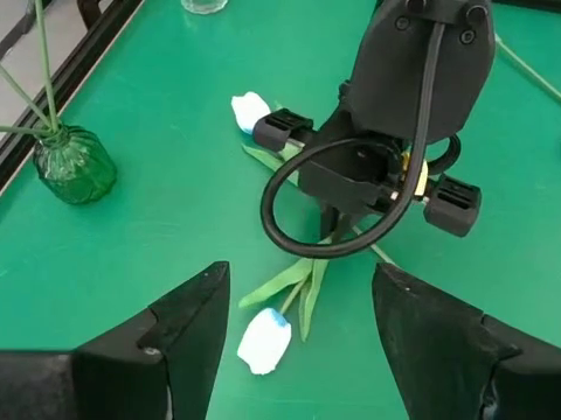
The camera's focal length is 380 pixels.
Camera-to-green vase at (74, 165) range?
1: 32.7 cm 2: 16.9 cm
1
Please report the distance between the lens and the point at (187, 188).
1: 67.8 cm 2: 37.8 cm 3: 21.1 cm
2
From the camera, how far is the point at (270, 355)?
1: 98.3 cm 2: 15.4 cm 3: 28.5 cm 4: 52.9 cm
3
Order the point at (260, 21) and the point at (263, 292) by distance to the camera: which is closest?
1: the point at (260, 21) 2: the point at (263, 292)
2
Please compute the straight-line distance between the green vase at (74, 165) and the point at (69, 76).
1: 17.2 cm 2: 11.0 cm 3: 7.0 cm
1
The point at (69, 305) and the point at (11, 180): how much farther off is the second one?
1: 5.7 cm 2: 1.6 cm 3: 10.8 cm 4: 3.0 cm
1
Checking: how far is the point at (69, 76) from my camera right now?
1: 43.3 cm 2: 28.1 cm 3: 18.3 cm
1
